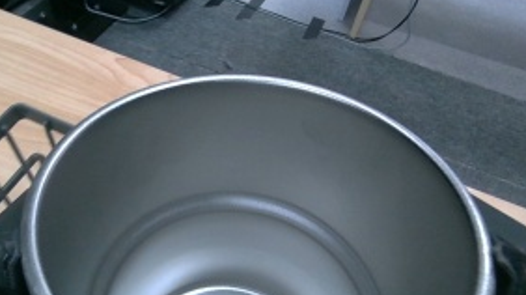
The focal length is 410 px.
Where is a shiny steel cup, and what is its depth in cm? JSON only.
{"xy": [256, 241], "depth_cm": 11.6}
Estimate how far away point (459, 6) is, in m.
1.62
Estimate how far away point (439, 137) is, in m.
1.22
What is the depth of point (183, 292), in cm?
11.8
